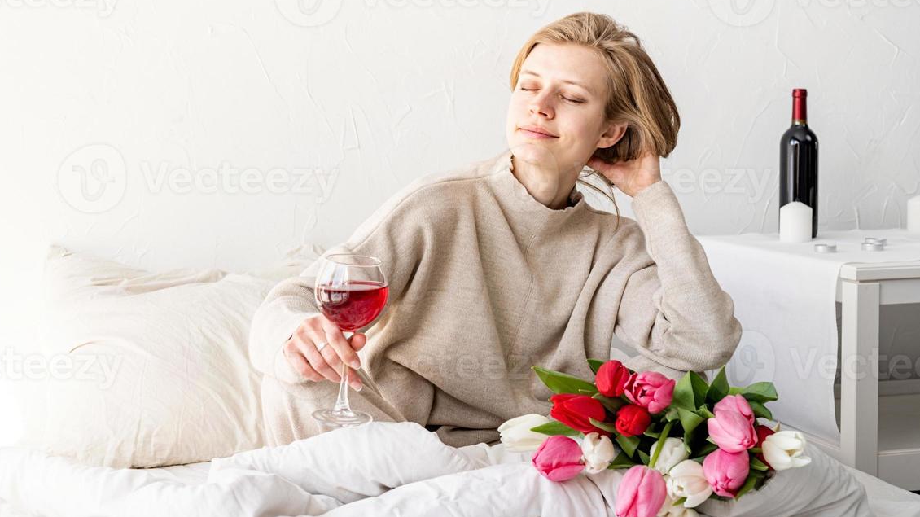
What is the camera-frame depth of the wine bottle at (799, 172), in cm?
229.5
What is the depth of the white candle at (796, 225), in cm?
225.2
